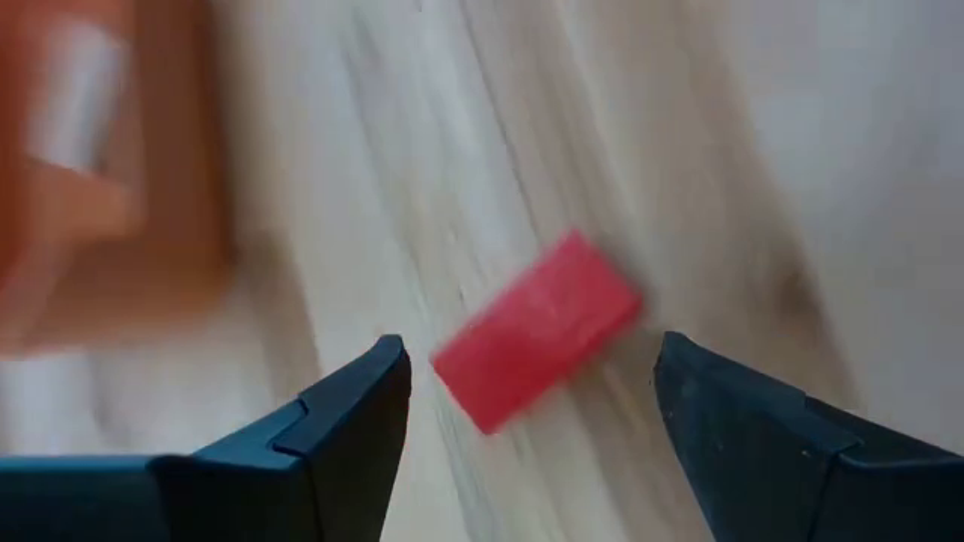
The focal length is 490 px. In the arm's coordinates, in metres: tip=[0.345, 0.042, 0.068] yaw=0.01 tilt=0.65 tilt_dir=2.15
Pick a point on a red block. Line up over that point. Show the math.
Red block: pixel (567, 306)
Where the gripper would land: (566, 361)
Offset right in the image ≈ 0.001 m
Offset up in the image ≈ 0.016 m
Image right, in the arm's axes = (cos(yaw), sin(yaw)) = (cos(0.01), sin(0.01)) = (1.000, 0.010)
Image up, in the arm's axes = (-sin(yaw), cos(yaw)) = (-0.010, 1.000)
Move = offset right × image right + offset up × image up = 0.001 × (1.000, 0.010) + 0.016 × (-0.010, 1.000) = (0.001, 0.016) m
Target = tip + move = (0.345, 0.042) + (0.001, 0.016) = (0.346, 0.058) m
Distance to move = √(0.001² + 0.016²) = 0.016 m
Lined up before moving (within 0.02 m)? 0.016 < 0.02, so yes
